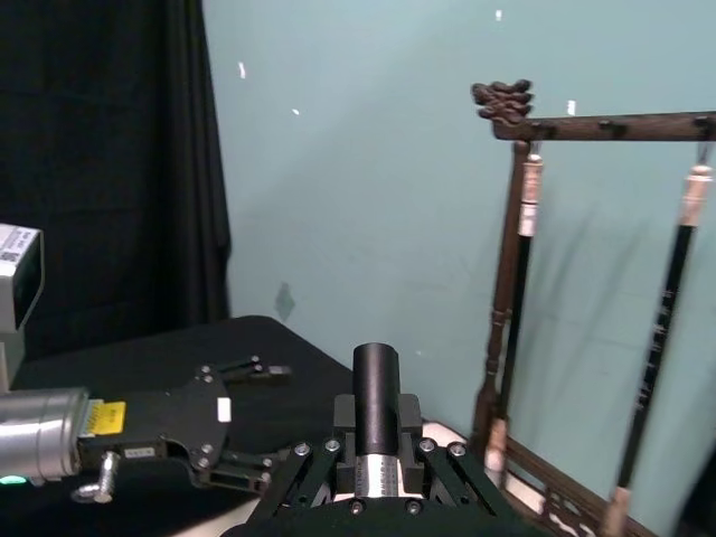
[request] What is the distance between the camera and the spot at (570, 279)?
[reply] 383mm
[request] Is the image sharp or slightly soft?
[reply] Slightly soft and grainy
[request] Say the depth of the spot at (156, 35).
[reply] 797mm
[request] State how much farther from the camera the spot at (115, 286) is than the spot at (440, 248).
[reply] 326mm
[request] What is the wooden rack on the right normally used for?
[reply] It is used for hanging brushes.
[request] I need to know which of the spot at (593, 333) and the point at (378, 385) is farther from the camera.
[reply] The spot at (593, 333)
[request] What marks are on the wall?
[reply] The wall has a few small white patches and a darker diamond-shaped mark.
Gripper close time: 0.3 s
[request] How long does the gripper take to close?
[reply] 0.3 s
